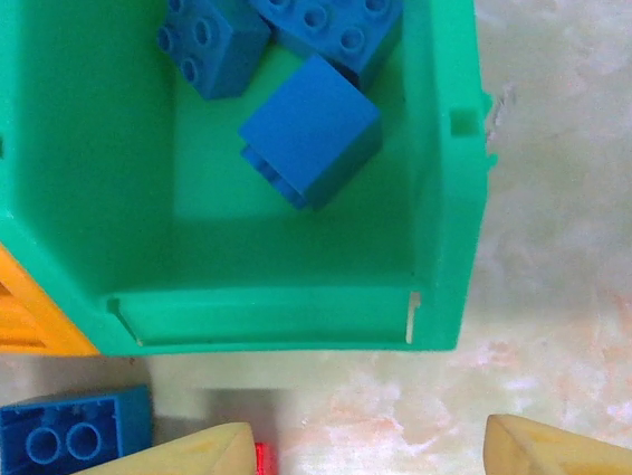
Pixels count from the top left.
Q: After a pan to centre the green container at [137, 215] that goes twice as far as needed, on which side of centre does the green container at [137, 215] end up, right or left?
A: Right
Q: Should a gripper that must stay clear of the blue lego at [214, 39] avoid moving left from the blue brick at [316, 131], as seen by the camera?
A: Yes
Q: Sweeping your eyes across the image from left to right, which do you reach first, the blue lego at [214, 39] or the blue brick at [316, 131]?
A: The blue lego
Q: Pushing the green container at [137, 215] rightward: does that bring it nearer the image centre?
A: Yes
